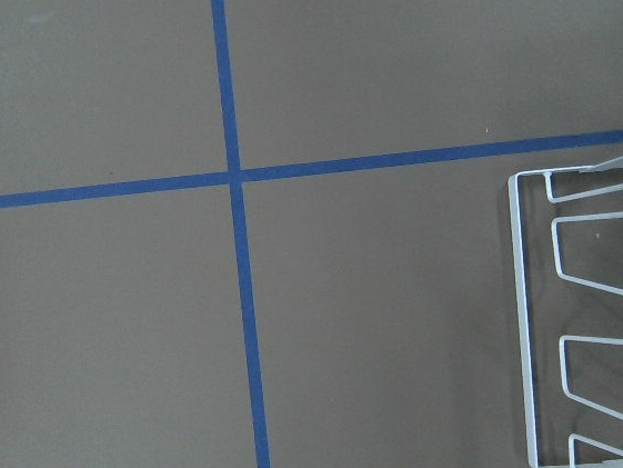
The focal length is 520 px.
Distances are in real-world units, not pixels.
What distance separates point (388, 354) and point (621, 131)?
9.92 inches

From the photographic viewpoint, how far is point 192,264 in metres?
0.406

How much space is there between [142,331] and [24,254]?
0.113m

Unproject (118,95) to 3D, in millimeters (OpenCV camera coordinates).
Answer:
(-154, -111, 411)

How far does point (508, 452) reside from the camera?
1.308ft

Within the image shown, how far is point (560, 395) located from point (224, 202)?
301mm

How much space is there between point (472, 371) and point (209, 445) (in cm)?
21.4

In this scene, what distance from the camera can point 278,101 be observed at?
1.348ft

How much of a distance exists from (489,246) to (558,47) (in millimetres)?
166

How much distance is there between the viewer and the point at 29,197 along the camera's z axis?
0.408 meters

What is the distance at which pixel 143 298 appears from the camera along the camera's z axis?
40.4 centimetres

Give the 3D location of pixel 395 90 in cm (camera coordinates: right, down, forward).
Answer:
(6.6, -11.3, 41.1)

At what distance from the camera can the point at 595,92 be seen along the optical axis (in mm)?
411

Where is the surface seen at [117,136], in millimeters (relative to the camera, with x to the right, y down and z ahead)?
(-155, -78, 410)

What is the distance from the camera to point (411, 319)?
1.322ft

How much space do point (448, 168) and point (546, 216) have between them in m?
0.085

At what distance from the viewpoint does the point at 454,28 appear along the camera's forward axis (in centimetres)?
41.3

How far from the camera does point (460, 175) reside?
16.06 inches
